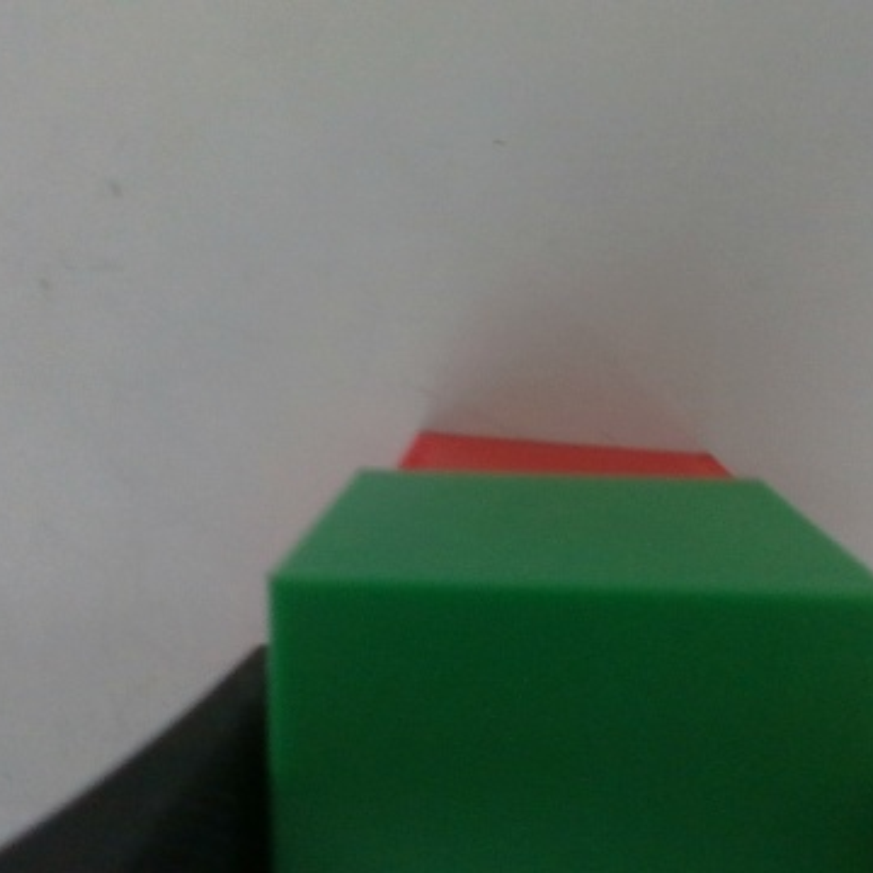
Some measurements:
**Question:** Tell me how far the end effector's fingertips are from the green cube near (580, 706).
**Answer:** about 2.9 centimeters

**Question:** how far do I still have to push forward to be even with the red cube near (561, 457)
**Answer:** about 6.9 centimeters

